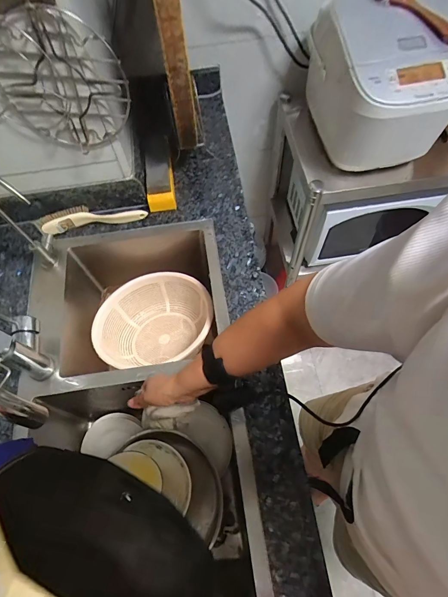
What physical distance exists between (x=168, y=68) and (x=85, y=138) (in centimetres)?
19.5

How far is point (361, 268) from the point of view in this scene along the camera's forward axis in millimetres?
294

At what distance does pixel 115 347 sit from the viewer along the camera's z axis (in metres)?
0.735

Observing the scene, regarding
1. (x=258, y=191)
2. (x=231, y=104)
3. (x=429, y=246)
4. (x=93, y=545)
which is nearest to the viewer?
(x=429, y=246)

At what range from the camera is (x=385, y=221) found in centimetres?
97.5

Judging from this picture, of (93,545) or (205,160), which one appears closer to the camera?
(93,545)

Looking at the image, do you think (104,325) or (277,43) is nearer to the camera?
(104,325)

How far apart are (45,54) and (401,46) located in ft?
2.008

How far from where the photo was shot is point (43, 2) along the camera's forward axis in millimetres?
515

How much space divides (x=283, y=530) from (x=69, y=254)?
0.708 m

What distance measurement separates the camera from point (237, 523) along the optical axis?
0.599 m

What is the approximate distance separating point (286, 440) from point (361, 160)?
0.674 metres

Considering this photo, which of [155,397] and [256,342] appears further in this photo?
[155,397]

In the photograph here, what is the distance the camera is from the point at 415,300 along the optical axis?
202 millimetres

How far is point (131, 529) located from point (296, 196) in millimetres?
1030

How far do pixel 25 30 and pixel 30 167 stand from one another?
247 millimetres

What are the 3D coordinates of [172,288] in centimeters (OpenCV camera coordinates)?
(-13.1, -1.4, 79.8)

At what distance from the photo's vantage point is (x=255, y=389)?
446mm

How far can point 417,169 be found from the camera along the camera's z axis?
2.629ft

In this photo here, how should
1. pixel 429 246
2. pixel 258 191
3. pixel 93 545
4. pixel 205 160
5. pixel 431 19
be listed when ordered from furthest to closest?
pixel 258 191 → pixel 205 160 → pixel 431 19 → pixel 93 545 → pixel 429 246

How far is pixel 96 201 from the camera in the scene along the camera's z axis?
76.3cm

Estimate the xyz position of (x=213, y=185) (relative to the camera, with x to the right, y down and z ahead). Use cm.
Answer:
(-2.7, -26.5, 82.2)

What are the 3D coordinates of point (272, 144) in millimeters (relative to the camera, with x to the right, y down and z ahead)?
(158, -481, 1101)
